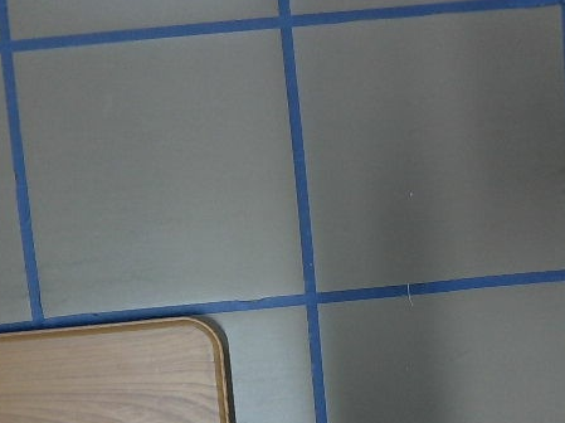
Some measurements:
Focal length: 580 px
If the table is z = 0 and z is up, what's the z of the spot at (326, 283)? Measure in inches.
Approximately 0.0 inches.
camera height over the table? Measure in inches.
Approximately 20.3 inches.
